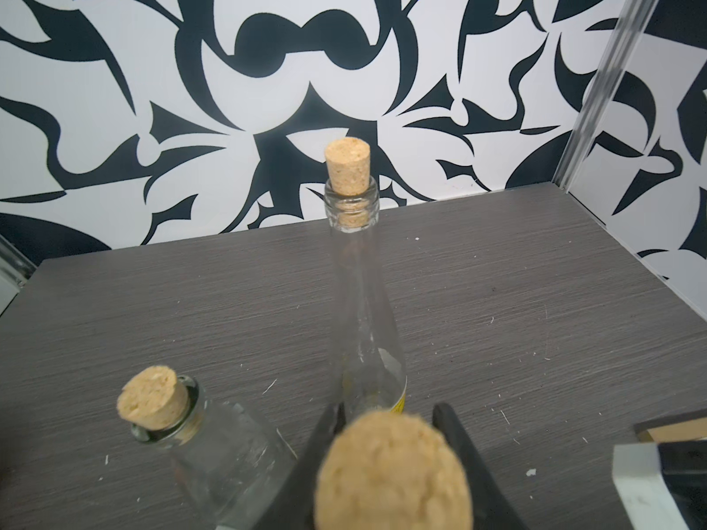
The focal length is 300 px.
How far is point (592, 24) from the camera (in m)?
0.557
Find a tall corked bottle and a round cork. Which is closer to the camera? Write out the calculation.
Tall corked bottle: pixel (367, 356), depth ≈ 22.7 cm
Round cork: pixel (152, 403), depth ≈ 12.9 cm
Comparison: 12.9 < 22.7
Closer: round cork
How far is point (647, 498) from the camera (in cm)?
13.4
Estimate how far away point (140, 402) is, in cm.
12.9
